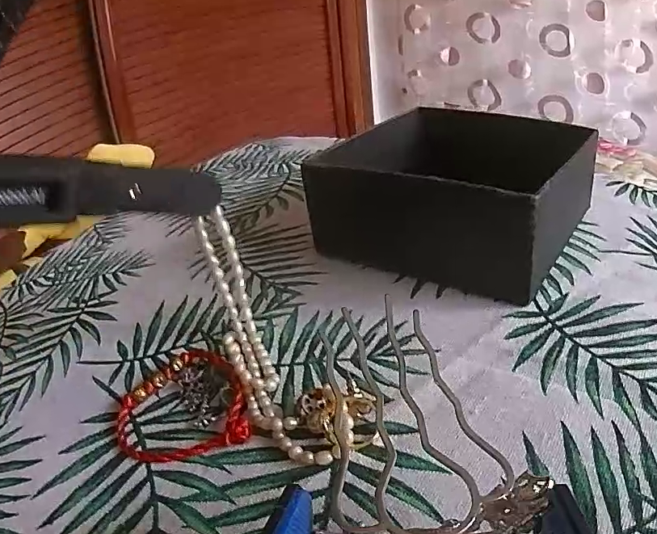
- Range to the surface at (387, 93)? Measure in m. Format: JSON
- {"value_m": 2.36}
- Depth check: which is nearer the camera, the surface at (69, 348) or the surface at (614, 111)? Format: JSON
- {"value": "surface at (69, 348)"}
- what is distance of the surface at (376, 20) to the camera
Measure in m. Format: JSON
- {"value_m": 2.20}
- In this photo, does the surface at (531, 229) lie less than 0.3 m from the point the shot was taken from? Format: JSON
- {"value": true}
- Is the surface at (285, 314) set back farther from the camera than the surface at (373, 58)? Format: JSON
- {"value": false}
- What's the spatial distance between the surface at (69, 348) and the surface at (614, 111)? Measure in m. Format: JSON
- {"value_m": 2.09}
